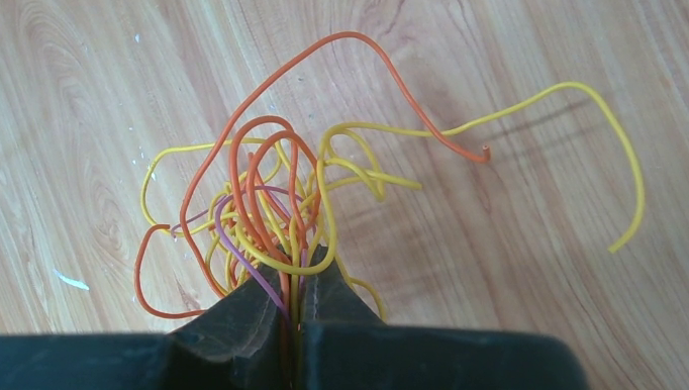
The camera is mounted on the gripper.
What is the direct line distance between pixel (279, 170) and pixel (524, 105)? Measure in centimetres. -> 10.0 centimetres
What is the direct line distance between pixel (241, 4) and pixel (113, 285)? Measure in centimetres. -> 18.0 centimetres
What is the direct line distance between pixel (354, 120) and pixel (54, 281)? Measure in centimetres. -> 23.6 centimetres
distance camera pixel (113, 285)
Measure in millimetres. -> 253 millimetres
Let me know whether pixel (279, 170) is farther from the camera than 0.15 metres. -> yep
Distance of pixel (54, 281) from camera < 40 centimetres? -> yep
